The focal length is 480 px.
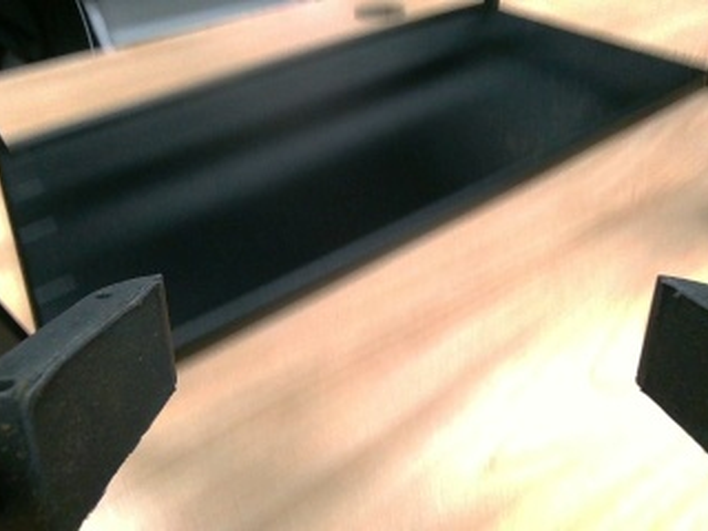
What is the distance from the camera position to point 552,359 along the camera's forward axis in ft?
0.564

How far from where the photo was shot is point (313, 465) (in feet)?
0.497

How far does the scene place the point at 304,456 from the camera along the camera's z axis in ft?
0.504

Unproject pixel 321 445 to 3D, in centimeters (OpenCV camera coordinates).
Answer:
(-1.0, 5.8, 15.6)

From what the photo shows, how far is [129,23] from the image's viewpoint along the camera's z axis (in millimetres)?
1334

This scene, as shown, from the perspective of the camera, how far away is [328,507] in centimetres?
14.2

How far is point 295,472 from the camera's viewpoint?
0.151 m

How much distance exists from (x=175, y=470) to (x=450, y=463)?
3.43 inches

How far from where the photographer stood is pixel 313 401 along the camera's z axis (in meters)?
0.167

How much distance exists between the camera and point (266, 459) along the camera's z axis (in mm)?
154

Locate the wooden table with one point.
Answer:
[419, 366]

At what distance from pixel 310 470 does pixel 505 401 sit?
6.8cm

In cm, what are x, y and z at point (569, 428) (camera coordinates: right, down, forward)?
(7.0, 5.2, 15.4)
